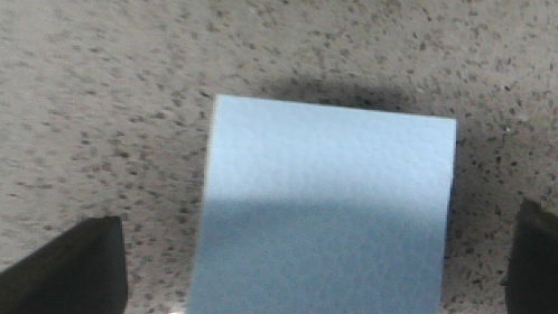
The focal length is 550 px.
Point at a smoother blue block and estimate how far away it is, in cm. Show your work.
Pixel: (319, 255)
Endpoints: (201, 221), (444, 246)
Apparent span = sqrt((444 - 201)^2 + (246 - 221)^2) = 244 px
True span: about 5.9 cm
Distance = focal length * true span / apparent span = 550 * 5.9 / 244 = 13.3 cm
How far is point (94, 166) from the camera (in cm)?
19.9
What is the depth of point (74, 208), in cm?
19.7
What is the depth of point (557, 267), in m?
0.090
